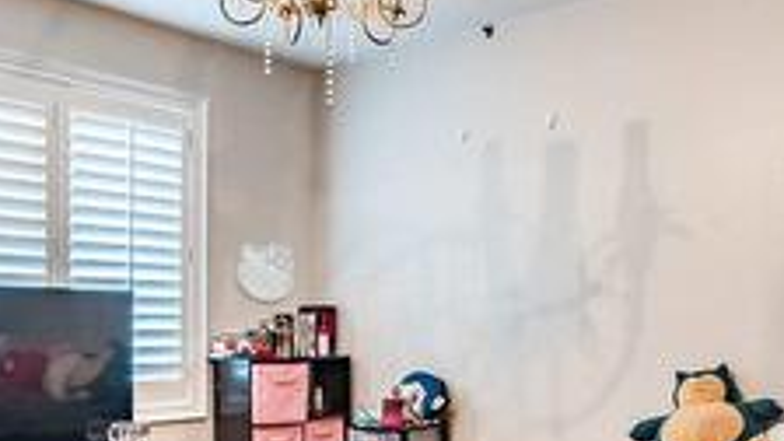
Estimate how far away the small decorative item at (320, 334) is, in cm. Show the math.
Edge pixels: (317, 303), (317, 358)
Physical size ≈ 29.2 cm
Size in the image = 358 - 303 = 55 px
Focal length ≈ 930 px
Depth = focal length · physical size / size in the image = 930 · 29.2 / 55 = 493.7 cm
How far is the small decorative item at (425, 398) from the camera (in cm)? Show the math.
Edge pixels: (394, 393), (450, 393)
Physical size ≈ 27.5 cm
Size in the image = 450 - 394 = 56 px
Depth = focal length · physical size / size in the image = 930 · 27.5 / 56 = 456.7 cm
